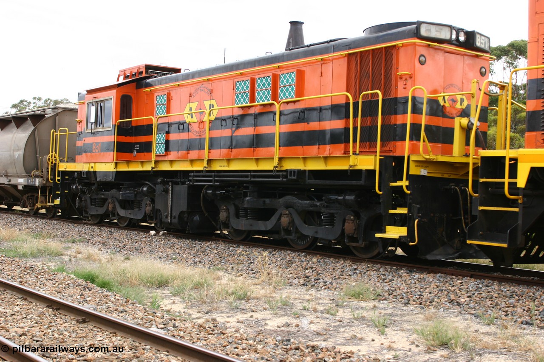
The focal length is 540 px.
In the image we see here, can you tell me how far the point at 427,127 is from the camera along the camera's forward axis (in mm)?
8961

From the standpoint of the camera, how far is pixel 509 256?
25.2 ft

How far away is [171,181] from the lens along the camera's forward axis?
1357 cm

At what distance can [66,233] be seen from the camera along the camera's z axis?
13812 millimetres

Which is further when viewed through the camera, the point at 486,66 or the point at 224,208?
the point at 224,208

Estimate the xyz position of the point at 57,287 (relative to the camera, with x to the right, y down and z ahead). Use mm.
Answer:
(-2848, 1420, 7113)

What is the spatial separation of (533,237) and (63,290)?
6632 millimetres

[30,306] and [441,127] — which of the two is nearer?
[30,306]

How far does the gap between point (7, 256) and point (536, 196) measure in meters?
8.71

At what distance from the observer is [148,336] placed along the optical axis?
4.87 m

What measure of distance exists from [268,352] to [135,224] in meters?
11.3

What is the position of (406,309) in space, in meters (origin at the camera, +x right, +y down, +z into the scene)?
(1.62, 1.54, 6.45)

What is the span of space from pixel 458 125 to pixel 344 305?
4.18 metres

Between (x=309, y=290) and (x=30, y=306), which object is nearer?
(x=30, y=306)

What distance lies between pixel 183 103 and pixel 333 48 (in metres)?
4.76

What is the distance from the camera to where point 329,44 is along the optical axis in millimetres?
10250

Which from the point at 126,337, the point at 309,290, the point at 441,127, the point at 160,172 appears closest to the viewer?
the point at 126,337

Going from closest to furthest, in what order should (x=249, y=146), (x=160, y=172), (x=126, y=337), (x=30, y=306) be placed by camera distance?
(x=126, y=337) < (x=30, y=306) < (x=249, y=146) < (x=160, y=172)

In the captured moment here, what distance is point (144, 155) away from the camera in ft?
47.2

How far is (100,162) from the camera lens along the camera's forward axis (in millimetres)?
15156

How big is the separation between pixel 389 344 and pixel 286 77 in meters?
7.07

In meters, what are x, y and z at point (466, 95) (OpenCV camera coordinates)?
(3.47, -1.53, 9.56)

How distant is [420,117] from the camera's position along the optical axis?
8.88 m
